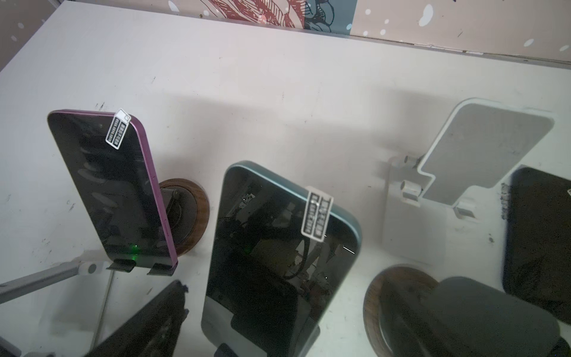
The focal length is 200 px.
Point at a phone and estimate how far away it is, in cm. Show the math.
Pixel: (114, 175)
Edges: (89, 111), (155, 263)
Size in the image = √((155 − 89)² + (263 − 111)²) = 166 px
Real size ≈ 13.8 cm
Depth = focal length × real size / size in the image = 200 × 13.8 / 166 = 16.6 cm
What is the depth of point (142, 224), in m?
0.18
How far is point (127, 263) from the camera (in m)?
0.21
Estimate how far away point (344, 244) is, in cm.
10.3
